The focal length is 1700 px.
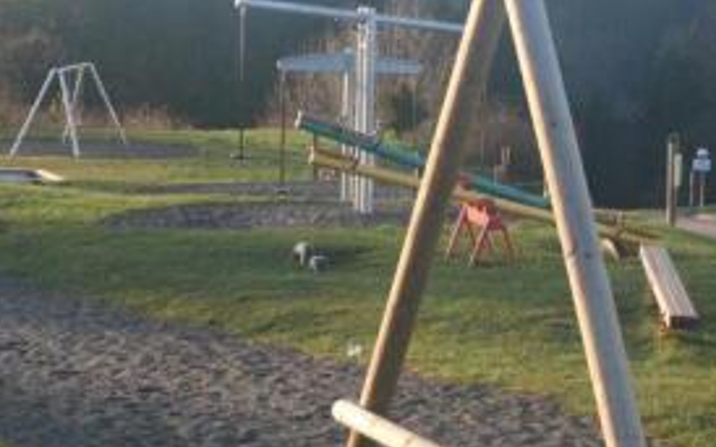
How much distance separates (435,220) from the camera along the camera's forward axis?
22.7ft

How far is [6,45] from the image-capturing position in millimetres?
56038

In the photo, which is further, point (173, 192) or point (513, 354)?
point (173, 192)

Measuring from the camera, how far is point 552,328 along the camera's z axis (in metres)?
14.7

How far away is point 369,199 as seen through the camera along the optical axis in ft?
72.9

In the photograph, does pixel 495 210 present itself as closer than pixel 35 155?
Yes

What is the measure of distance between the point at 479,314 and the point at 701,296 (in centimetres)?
218

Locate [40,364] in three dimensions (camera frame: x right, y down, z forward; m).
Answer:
(-2.56, 1.14, 13.67)

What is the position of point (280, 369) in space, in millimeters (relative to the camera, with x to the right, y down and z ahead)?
(-608, 1148, 13434)

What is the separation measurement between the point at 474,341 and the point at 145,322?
3.32 m

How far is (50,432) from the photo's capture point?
36.0ft

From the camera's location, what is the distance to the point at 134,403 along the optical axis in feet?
39.3

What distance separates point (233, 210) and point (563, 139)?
1726cm

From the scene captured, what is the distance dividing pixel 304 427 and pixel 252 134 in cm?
3600

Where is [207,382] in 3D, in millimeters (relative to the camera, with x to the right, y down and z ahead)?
(-1132, 1200, 12841)

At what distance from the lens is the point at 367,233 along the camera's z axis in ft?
64.8

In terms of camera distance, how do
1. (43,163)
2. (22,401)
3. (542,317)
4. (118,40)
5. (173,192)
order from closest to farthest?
(22,401)
(542,317)
(173,192)
(43,163)
(118,40)

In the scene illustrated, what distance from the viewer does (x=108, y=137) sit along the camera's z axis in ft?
145

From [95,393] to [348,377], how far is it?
197cm

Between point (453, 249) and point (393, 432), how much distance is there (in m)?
12.1

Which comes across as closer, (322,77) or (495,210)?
(495,210)

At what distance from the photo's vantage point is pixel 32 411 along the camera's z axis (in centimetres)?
1173

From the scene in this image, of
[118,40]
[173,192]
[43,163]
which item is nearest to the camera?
[173,192]
